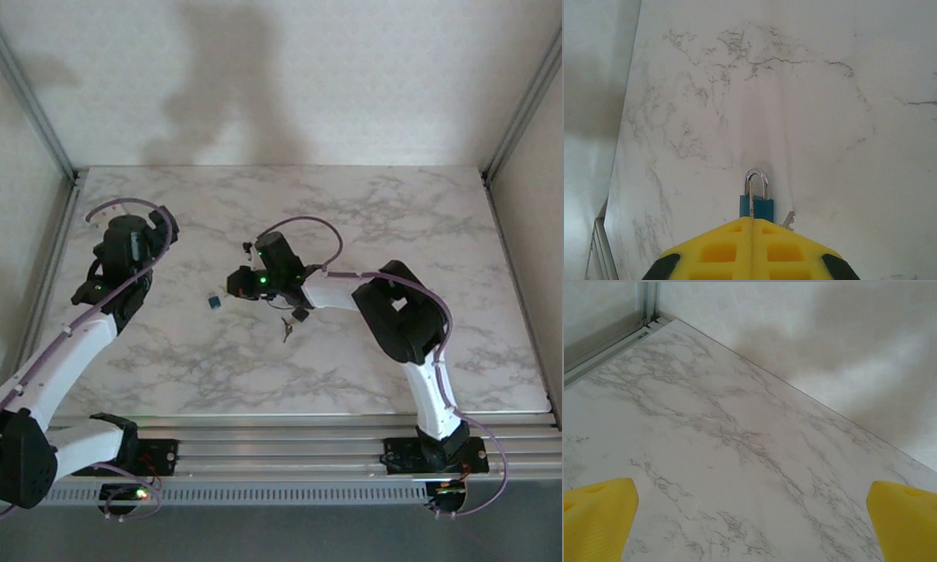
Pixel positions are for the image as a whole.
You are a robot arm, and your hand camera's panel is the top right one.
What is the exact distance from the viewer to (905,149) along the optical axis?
0.090m

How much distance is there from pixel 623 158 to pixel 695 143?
252mm

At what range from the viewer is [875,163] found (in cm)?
9.8

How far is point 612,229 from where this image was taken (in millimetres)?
416

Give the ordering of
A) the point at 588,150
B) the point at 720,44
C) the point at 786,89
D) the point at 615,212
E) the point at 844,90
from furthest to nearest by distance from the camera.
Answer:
the point at 588,150 > the point at 615,212 > the point at 720,44 > the point at 786,89 > the point at 844,90

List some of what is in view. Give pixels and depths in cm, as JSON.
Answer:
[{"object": "tabletop", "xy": [825, 116], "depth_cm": 11.7}]

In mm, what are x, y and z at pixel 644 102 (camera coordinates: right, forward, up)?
(-156, 335, 57)

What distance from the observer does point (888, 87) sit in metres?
0.097

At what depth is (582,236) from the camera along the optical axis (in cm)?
52.5

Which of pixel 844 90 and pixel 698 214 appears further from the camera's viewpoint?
pixel 698 214

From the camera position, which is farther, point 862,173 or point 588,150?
point 588,150

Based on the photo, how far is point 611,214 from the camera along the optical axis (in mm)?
428

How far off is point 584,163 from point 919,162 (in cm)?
57.5

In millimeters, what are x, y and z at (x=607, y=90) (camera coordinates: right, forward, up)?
(-293, 467, 106)

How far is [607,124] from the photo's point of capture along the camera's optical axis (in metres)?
0.487

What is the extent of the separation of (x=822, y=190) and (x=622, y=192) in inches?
14.63

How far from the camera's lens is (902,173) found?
0.090 meters

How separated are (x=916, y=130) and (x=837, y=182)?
4.0cm
